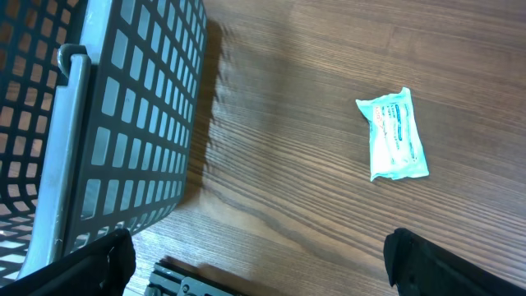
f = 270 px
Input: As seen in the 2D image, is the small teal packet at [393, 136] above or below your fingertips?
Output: above
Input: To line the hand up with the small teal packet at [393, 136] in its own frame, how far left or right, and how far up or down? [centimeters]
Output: right 17.5 cm / down 7.0 cm
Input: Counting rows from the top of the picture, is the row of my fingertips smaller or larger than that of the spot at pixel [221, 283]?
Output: smaller
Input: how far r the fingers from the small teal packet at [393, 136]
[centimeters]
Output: ~32.0 cm
